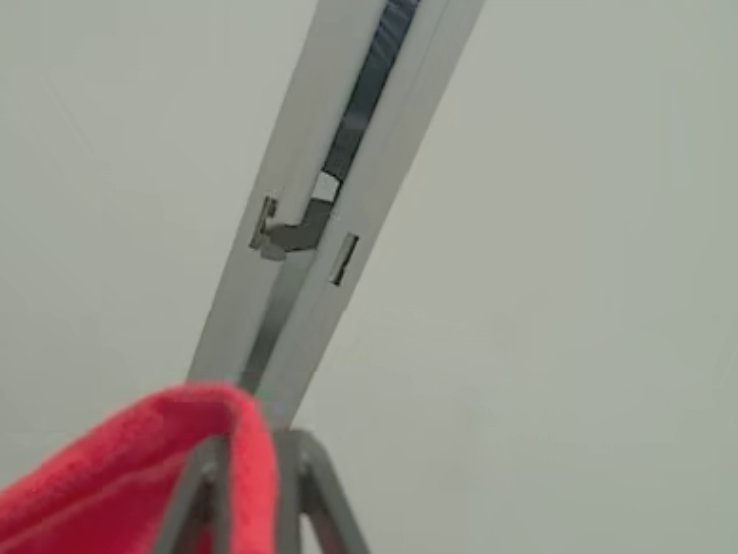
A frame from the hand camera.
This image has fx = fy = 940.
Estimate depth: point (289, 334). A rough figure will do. 0.62 meters.
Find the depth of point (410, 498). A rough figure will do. 0.65 meters.
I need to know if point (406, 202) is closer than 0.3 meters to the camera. No.
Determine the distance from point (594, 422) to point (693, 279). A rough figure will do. 0.11 meters.
